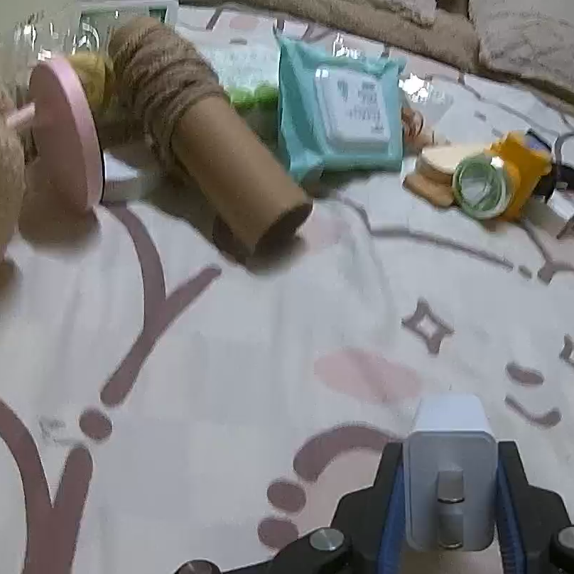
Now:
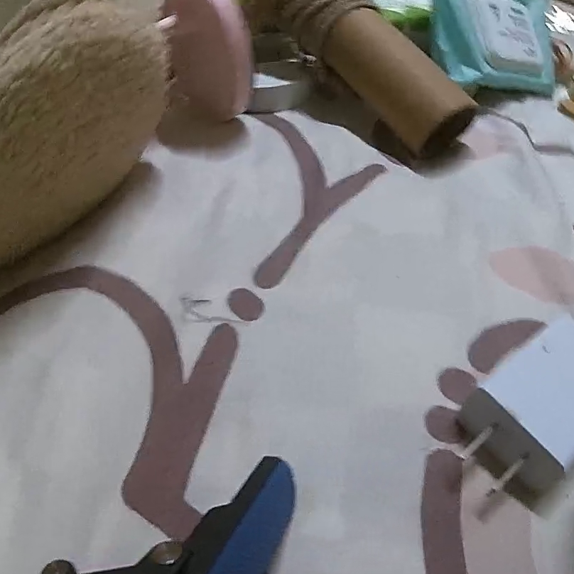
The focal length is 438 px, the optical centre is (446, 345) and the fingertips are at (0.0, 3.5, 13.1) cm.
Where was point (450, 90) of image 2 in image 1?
[285, 186]
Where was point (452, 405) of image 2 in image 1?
[281, 515]
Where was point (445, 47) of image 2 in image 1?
[289, 131]
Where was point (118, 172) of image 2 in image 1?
out of view
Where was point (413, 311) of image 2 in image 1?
[243, 425]
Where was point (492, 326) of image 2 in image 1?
[316, 434]
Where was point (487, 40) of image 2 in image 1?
[332, 121]
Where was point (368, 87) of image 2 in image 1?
[208, 182]
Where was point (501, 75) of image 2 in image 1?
[345, 157]
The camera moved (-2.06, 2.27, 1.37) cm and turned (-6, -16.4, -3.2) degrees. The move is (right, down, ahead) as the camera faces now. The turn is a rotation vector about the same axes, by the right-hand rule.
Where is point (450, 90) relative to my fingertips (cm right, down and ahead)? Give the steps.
Match in image 1: (285, 186)
Lens distortion: too large to triangulate
Depth by eye ≈ 18.8 cm
Right of the camera ≈ 0.2 cm
Down from the camera ≈ -12.5 cm
From the fingertips = (right, down, depth) − fingertips = (0.2, -12.5, 18.8) − (0.0, 3.5, 13.1) = (0.2, -16.0, 5.7) cm
Between the fingers? no
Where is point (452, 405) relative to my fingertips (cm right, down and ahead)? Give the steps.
Match in image 1: (281, 515)
Lens distortion: too large to triangulate
Depth by eye ≈ 13.6 cm
Right of the camera = (x − centre x) × depth ÷ focal length = (452 − 446) × 13.6 ÷ 438 = 0.2 cm
Down from the camera = (y − centre y) × depth ÷ focal length = (405 − 345) × 13.6 ÷ 438 = 1.9 cm
From the fingertips = (right, down, depth) − fingertips = (0.2, 1.9, 13.6) − (0.0, 3.5, 13.1) = (0.2, -1.6, 0.5) cm
Between the fingers? maybe
